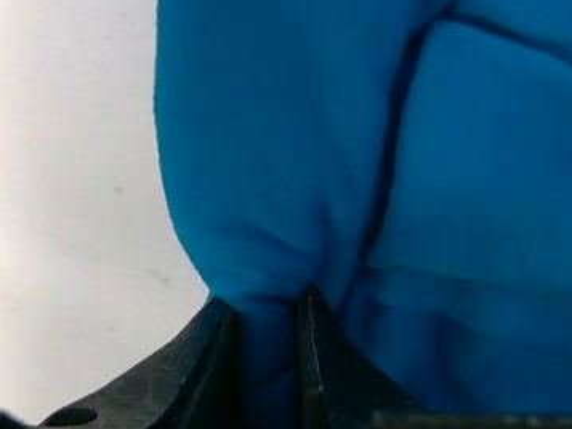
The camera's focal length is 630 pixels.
What is the depth value of the t-shirt at 539,164? Tell me briefly.
Looks like 11.0 cm.
From the camera, how far is the point at 80,4? Tell me briefly.
Approximately 20.3 cm.
How much distance separates the camera from the point at 28,199? Tell me briefly.
Approximately 23.7 cm.
